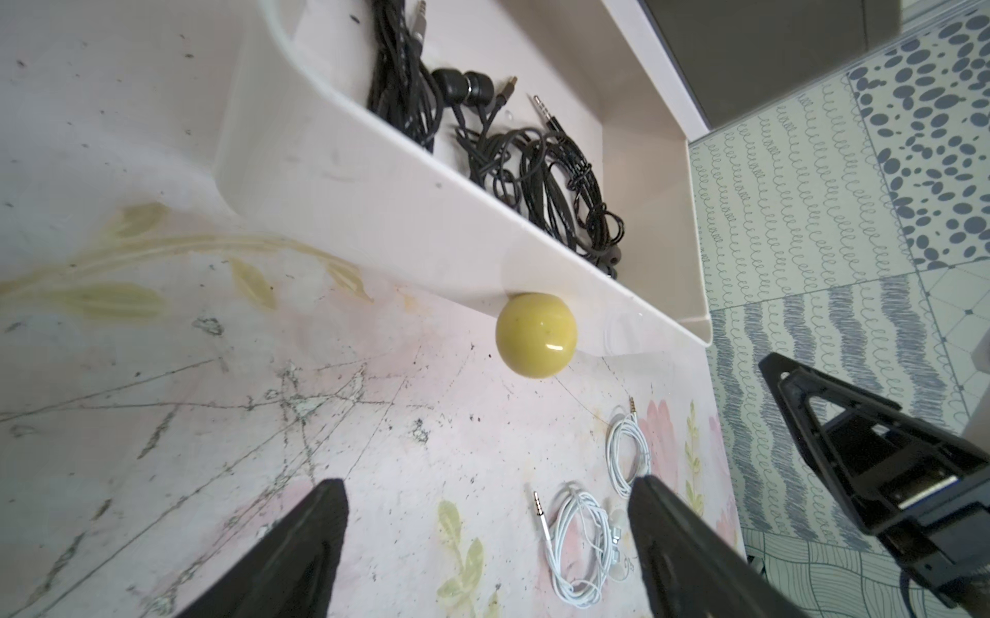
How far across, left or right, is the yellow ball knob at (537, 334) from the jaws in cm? 1.6 to the right
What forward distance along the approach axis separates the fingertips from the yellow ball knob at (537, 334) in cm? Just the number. 3.4
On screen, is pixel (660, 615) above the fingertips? no
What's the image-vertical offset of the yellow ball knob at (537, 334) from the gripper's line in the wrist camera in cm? 2.8 up
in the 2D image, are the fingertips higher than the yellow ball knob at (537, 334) no
